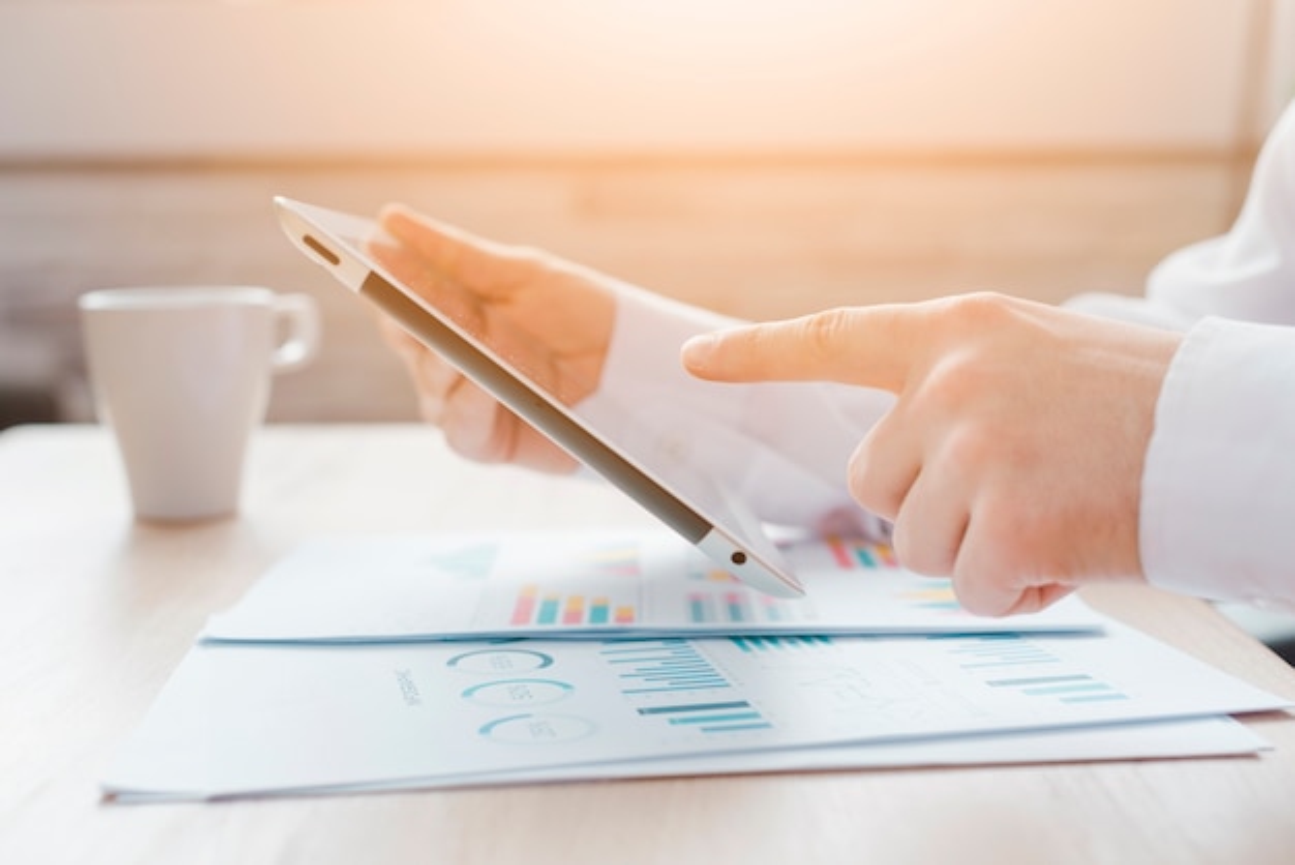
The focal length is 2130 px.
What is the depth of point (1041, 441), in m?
0.620
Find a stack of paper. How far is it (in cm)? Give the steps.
Location: (642, 673)
Edge pixels: (170, 681), (1279, 698)
Span in the image = √((1279 − 170)² + (698 − 681)²) = 1109 px
Physical span ≈ 34.1 cm
Depth = focal length × physical span / span in the image = 2130 × 34.1 / 1109 = 65.5 cm
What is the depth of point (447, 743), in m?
0.601
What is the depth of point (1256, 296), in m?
1.036
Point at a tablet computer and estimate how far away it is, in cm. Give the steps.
Location: (549, 412)
Edge pixels: (276, 205), (801, 590)
Span in the image = √((801 − 276)² + (590 − 205)²) = 651 px
Physical span ≈ 20.7 cm
Depth = focal length × physical span / span in the image = 2130 × 20.7 / 651 = 67.7 cm
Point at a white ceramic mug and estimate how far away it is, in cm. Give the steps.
Location: (191, 383)
Edge pixels: (143, 518), (226, 286)
Span in the image = √((226 − 143)² + (518 − 286)²) = 246 px
Physical span ≈ 10.4 cm
Depth = focal length × physical span / span in the image = 2130 × 10.4 / 246 = 90.0 cm
